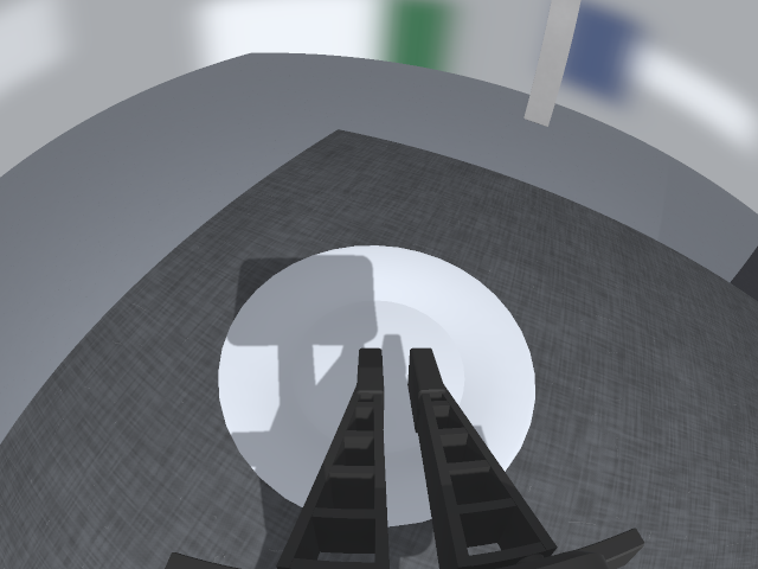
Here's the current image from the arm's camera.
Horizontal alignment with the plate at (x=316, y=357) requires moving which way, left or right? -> Left.
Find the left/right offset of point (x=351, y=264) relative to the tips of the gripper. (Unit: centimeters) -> Left by 2.3 cm.
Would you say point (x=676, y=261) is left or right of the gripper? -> Right.
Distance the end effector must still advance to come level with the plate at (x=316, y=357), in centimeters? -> ~4.4 cm.
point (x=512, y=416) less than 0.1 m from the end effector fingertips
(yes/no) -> Yes.
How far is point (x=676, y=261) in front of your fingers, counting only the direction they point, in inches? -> ~6.0 in.
